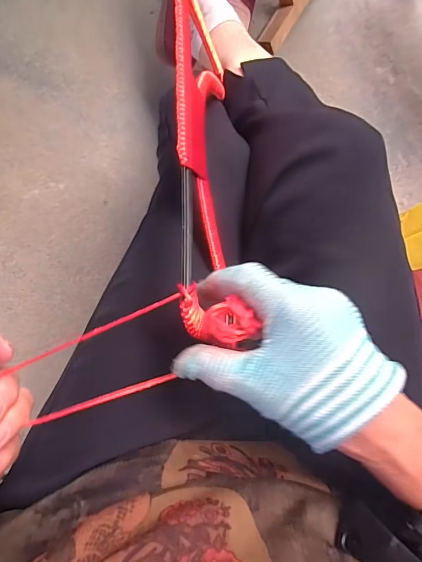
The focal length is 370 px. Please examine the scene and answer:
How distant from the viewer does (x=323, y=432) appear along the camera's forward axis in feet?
0.715

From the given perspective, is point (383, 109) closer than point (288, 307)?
No

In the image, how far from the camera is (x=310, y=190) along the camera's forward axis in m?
0.294

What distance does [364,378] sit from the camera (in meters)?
0.220

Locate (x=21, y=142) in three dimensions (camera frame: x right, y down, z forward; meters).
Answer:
(-0.343, -0.252, 0.650)

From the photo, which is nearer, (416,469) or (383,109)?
(416,469)

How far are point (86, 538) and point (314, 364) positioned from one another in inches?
6.54

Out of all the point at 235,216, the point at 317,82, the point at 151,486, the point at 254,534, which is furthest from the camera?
the point at 317,82

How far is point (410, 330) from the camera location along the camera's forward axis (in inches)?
12.61

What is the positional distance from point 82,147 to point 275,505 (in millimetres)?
645

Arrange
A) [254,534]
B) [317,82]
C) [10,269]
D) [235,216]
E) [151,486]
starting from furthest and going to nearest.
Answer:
[317,82], [10,269], [235,216], [151,486], [254,534]

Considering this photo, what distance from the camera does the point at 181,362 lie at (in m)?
0.230

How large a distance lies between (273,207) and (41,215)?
494 mm

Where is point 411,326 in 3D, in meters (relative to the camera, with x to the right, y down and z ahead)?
(0.163, 0.037, 0.322)

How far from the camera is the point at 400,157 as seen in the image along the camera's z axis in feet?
2.557

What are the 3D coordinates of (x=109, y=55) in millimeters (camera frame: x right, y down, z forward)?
(-196, -432, 697)

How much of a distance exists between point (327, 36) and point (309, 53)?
0.199 ft

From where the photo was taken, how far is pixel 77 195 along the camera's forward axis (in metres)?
0.666

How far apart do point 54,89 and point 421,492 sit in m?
0.765

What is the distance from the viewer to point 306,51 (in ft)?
2.494

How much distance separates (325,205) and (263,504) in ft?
0.687

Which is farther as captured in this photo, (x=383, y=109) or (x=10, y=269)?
(x=383, y=109)

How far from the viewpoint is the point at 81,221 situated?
0.665 metres
